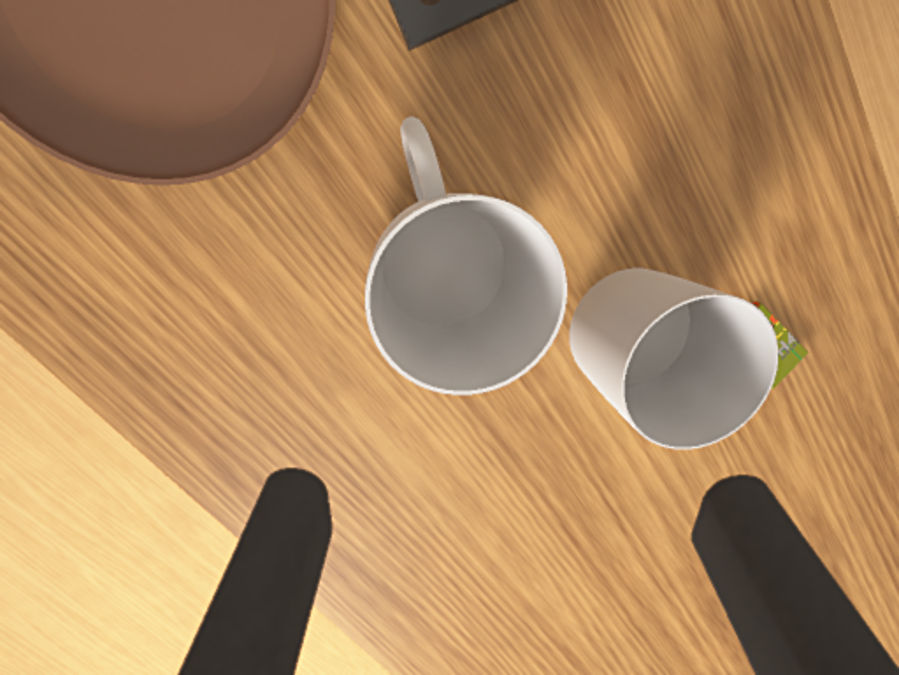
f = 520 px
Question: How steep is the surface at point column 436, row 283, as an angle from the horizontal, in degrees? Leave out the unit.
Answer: 0

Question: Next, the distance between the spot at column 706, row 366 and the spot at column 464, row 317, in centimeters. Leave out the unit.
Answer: 15.9

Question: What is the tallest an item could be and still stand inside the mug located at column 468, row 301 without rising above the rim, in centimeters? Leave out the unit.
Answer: 8.3

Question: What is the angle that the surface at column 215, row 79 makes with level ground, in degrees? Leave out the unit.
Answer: 0

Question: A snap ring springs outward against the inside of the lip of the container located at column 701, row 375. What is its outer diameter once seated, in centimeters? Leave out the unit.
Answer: 8.6

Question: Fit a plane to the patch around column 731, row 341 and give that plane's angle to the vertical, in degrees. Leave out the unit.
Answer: 1

